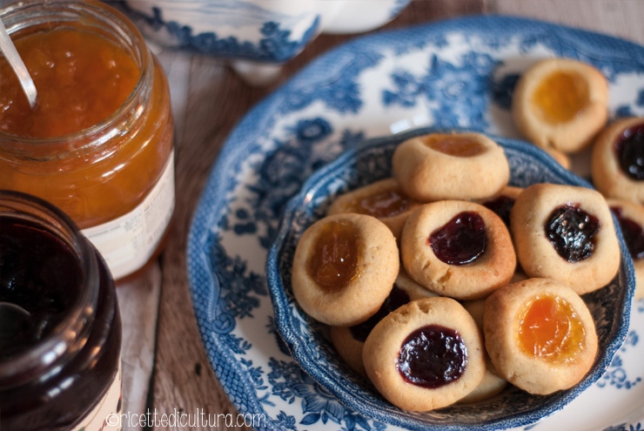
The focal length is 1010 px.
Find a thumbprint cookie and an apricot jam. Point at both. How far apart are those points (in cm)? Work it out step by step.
Thumbprint cookie: at (425, 354), depth ≈ 32.9 cm
Apricot jam: at (335, 255), depth ≈ 34.7 cm
Gap across the image ≈ 4.3 cm
Depth gap = 34.7 - 32.9 = 1.8 cm
Distance = √(gap across the image² + depth gap²) = √(4.3² + 1.8²) = 4.7 cm
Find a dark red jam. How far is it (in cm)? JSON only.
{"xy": [432, 357], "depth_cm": 32.8}
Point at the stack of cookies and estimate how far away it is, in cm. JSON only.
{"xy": [459, 277], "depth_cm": 33.8}
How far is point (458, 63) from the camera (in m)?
0.444
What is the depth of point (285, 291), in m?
0.355
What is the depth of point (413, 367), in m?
0.328
